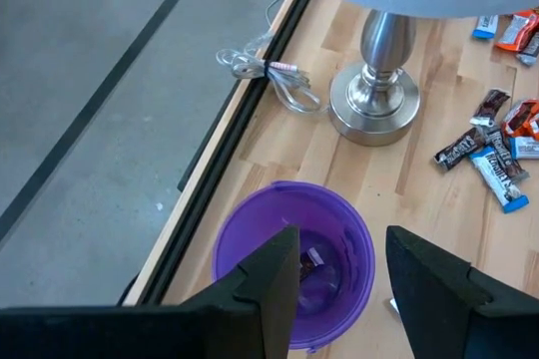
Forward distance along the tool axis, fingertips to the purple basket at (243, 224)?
7.8in.
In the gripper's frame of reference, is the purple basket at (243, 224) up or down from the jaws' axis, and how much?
Down by 3.8in.
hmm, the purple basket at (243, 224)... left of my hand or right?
Left.
